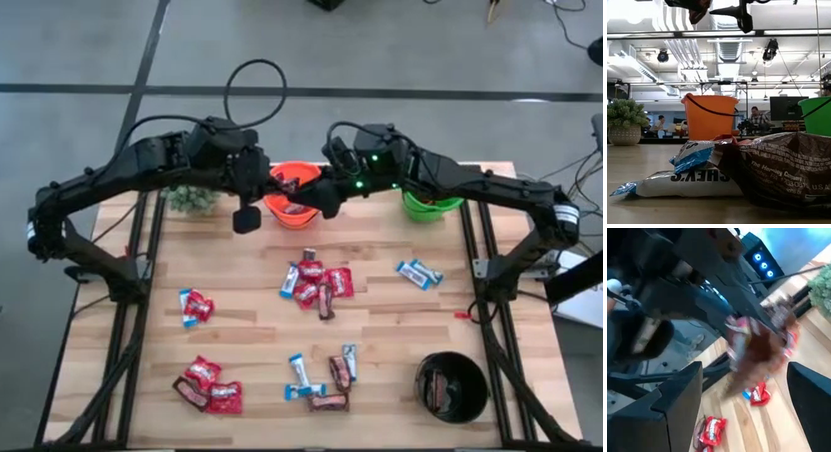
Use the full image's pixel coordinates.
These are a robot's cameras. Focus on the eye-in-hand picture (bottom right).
The range from the camera to the packet @ (758, 345) is 11 cm.
Seen from the camera, the spot at pixel (619, 387) lies at a depth of 61 cm.
The spot at pixel (607, 397) is at a depth of 285 cm.
